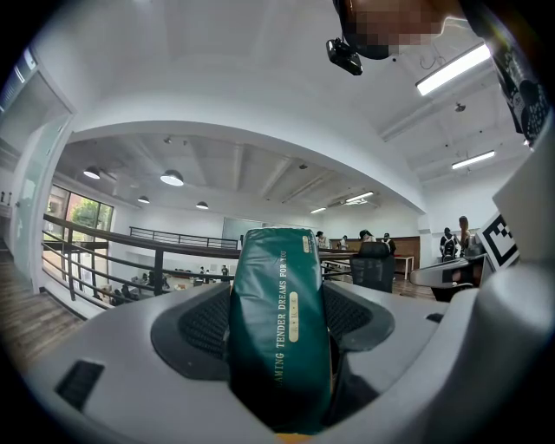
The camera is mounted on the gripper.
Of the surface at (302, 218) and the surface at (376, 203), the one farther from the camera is the surface at (302, 218).
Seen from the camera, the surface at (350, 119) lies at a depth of 1.85 m.
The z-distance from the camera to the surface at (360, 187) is 4.55 m.
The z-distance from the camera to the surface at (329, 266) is 3.12 m.
